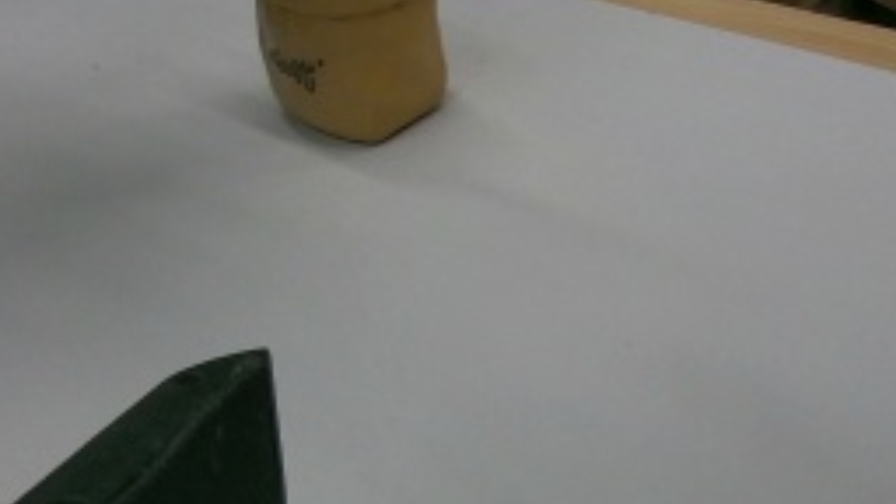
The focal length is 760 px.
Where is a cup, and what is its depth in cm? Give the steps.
Pixel: (341, 36)
Edges: (258, 35), (435, 11)
Span in pixels = √((435 − 258)² + (35 − 11)²) = 179 px
Real span ≈ 7.6 cm
Depth = focal length × real span / span in pixels = 760 × 7.6 / 179 = 32.3 cm
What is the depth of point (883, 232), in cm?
28.3
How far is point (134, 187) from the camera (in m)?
0.324
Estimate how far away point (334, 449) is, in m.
0.223
